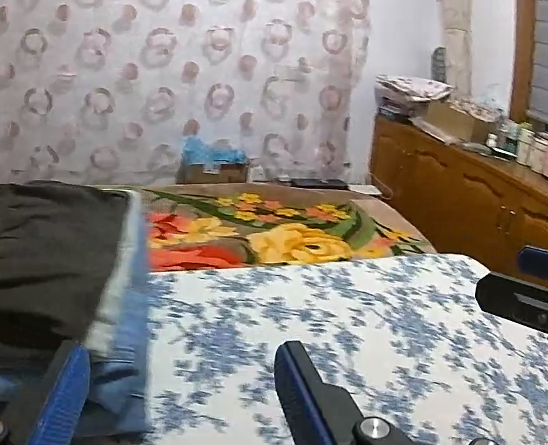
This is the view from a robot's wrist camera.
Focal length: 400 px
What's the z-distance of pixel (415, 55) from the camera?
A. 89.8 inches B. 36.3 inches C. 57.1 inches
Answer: A.
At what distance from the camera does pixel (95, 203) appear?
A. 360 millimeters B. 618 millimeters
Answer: A.
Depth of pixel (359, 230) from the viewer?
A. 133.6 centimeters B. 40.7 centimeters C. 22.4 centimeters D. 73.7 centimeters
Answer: A.
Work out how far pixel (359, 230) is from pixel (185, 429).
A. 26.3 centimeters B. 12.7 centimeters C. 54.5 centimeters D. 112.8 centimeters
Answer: D.
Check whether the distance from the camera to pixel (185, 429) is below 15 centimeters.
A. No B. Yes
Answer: A.
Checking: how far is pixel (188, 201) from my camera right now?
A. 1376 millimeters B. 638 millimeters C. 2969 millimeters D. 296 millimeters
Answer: A.
